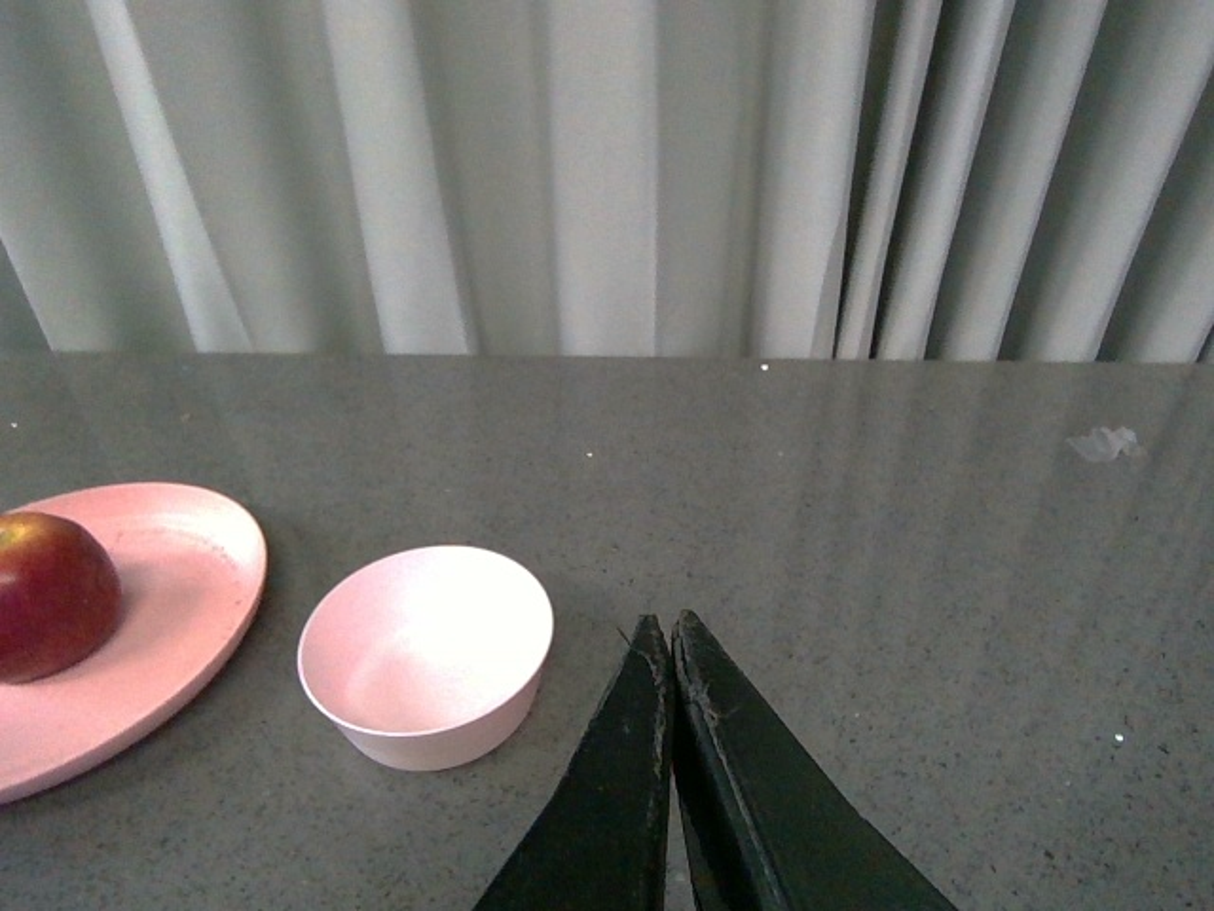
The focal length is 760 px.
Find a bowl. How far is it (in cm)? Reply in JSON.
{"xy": [423, 653], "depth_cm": 40.5}
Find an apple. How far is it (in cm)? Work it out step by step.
Position in the image: (61, 589)
Opposite edges: (60, 519), (60, 670)
Apparent size = 670 - 519 = 151 px
Physical size ~ 7.8 cm
Depth = focal length * physical size / apparent size = 760 * 7.8 / 151 = 39.3 cm
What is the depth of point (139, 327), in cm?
76.3
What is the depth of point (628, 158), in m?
0.620
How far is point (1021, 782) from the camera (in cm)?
34.4
